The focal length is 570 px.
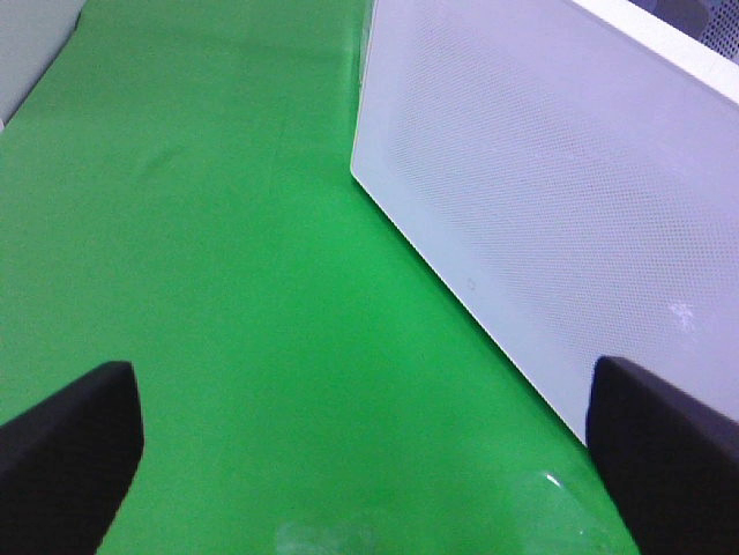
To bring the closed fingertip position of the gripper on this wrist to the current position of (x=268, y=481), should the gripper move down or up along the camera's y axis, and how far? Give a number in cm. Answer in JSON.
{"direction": "down", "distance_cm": 6.7}

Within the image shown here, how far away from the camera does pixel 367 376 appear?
285mm

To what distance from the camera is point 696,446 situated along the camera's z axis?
8.7cm

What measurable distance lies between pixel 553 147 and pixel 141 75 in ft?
1.123

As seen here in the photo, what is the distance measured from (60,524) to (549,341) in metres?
0.232

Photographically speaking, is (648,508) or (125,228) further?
(125,228)

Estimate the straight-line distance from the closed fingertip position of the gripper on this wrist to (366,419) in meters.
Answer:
0.157

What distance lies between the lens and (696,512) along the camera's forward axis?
8.7 centimetres

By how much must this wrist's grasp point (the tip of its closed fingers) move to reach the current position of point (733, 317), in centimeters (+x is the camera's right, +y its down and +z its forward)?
(12.3, -1.0, 7.2)

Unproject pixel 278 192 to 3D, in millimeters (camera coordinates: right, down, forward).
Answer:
(-57, -39, 368)

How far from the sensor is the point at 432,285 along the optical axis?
33.1cm

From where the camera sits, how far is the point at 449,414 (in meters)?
0.276

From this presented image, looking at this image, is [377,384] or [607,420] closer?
[607,420]

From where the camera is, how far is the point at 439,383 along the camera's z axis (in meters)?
0.286

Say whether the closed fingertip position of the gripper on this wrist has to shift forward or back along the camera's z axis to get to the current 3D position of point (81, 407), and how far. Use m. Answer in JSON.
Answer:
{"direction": "back", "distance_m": 0.024}

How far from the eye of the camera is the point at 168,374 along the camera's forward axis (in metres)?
0.277

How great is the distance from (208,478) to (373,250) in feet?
0.507

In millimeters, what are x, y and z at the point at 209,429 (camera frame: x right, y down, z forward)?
(-72, 80, 260)

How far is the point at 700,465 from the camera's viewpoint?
8.6 cm

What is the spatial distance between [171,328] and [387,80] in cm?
17.6

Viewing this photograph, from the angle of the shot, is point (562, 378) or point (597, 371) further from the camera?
point (562, 378)

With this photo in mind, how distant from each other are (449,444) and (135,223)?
219 millimetres

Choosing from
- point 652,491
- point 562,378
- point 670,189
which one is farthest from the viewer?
point 562,378

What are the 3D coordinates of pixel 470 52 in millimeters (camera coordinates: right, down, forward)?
(46, -89, 254)

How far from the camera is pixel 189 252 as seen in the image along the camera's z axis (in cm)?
32.9

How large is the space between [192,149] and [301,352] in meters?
0.178

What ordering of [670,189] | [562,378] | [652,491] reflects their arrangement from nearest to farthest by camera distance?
[652,491] → [670,189] → [562,378]
